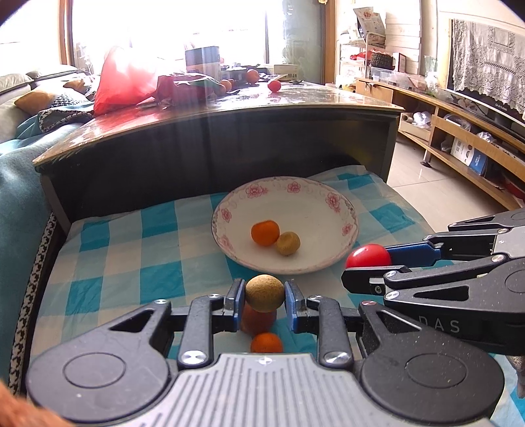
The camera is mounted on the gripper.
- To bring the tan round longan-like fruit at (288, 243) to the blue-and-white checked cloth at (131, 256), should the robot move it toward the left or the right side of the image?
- left
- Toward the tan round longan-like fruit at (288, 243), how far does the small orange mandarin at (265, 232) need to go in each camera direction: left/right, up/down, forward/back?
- 2.6 centimetres to the right; 1.2 centimetres down; 1.0 centimetres back
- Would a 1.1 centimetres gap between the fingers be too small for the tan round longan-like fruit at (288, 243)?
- yes
